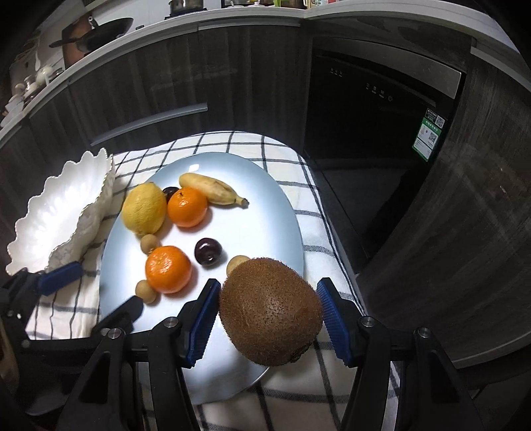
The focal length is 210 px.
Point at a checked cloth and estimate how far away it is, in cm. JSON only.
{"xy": [305, 395], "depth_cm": 12.4}
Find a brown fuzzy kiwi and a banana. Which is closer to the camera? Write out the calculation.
Brown fuzzy kiwi: pixel (269, 310), depth ≈ 8.8 cm
Banana: pixel (220, 193), depth ≈ 23.4 cm
Depths: 8.8 < 23.4
Closer to the camera: brown fuzzy kiwi
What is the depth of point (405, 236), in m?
0.362
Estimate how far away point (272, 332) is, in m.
0.084
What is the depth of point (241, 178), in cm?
27.0
